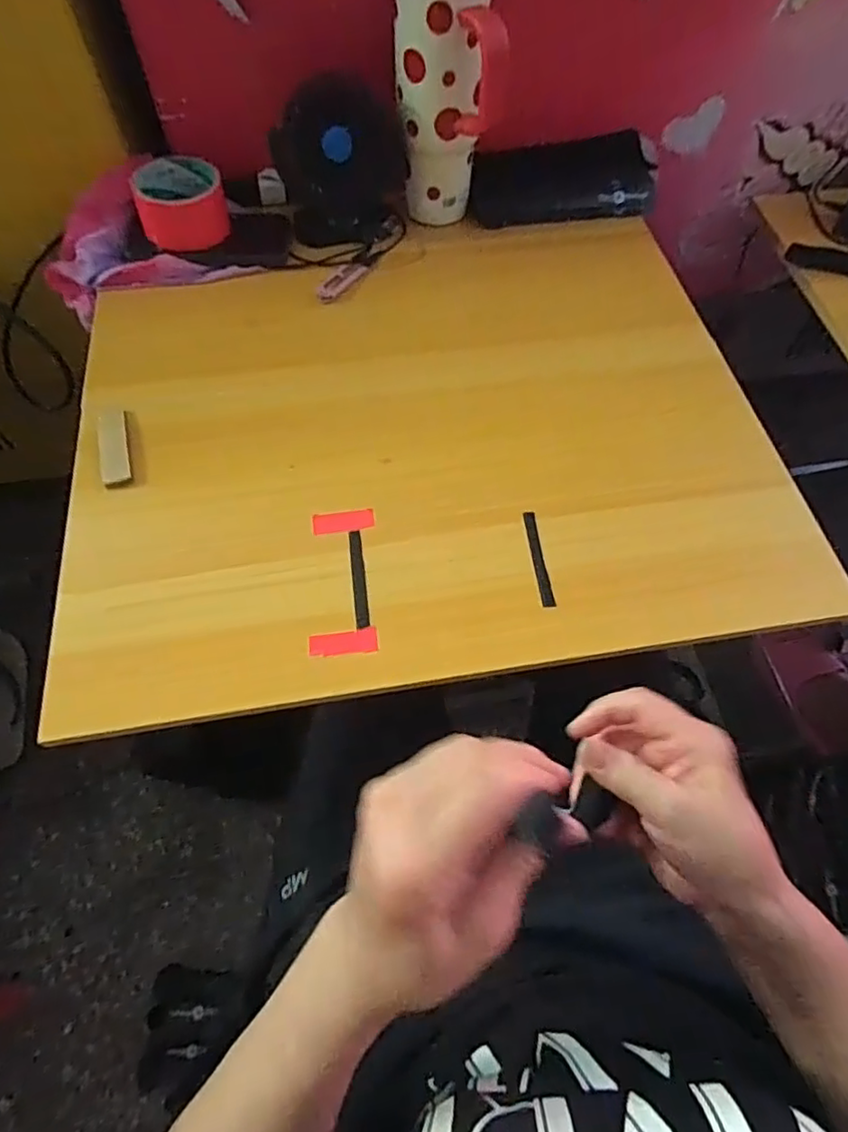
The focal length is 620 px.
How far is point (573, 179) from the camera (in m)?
0.649
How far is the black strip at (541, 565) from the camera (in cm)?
48.1
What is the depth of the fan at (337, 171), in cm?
61.2
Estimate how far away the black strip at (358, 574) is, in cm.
46.7
